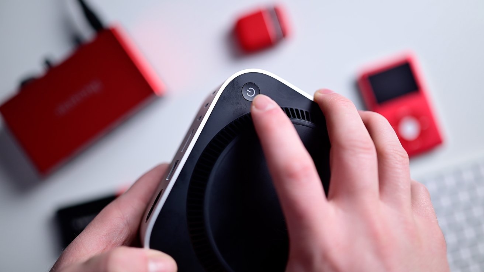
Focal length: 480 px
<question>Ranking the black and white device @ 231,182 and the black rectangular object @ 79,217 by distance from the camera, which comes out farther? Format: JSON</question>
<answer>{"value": "black rectangular object"}</answer>
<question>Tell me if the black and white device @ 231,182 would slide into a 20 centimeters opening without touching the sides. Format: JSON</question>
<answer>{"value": true}</answer>
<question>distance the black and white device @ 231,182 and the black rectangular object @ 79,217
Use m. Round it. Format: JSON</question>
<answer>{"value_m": 0.24}</answer>
